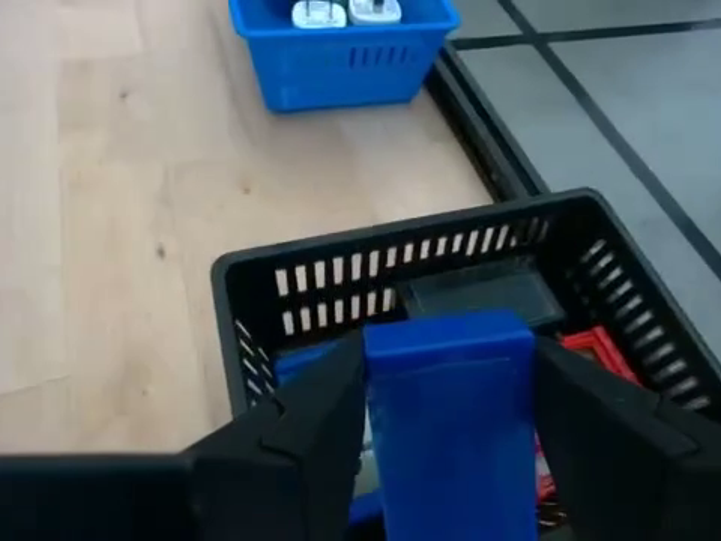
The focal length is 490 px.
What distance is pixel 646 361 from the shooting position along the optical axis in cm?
17.2

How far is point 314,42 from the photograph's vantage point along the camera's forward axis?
240 millimetres

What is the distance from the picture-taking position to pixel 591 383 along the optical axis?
0.078 metres

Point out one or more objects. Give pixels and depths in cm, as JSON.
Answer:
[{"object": "black tray", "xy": [412, 271], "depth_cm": 18.4}, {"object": "flat blue rectangle", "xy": [449, 394], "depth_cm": 9.6}]

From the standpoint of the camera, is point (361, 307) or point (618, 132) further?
point (618, 132)

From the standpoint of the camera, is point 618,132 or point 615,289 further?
point 618,132

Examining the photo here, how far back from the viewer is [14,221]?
22.2 cm

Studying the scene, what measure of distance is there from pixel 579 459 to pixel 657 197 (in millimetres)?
1689

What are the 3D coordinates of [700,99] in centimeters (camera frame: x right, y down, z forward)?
(131.2, -65.8, 177.9)

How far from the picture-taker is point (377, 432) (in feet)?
0.324

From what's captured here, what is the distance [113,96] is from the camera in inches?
10.60

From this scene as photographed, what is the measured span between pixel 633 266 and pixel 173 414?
0.177m

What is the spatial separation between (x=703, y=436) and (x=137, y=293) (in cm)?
20.2

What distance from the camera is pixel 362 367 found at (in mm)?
95

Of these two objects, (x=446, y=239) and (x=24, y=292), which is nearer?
(x=446, y=239)

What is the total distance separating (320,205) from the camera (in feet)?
0.791

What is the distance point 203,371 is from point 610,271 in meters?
0.162

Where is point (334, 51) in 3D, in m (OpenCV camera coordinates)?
(-0.013, -0.109, 0.246)
